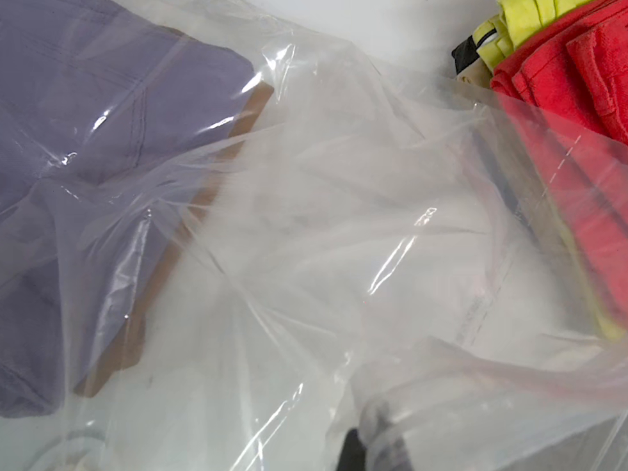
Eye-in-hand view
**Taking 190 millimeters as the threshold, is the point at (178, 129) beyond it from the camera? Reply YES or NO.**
YES

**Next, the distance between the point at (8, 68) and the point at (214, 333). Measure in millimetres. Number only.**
218

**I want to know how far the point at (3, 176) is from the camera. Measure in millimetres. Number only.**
295

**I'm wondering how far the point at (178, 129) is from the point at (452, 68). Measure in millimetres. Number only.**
285

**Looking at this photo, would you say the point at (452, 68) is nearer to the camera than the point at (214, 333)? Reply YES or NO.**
NO

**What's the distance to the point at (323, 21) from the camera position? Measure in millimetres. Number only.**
439

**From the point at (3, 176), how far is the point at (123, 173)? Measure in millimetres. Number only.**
67

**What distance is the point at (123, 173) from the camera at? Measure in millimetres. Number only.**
309

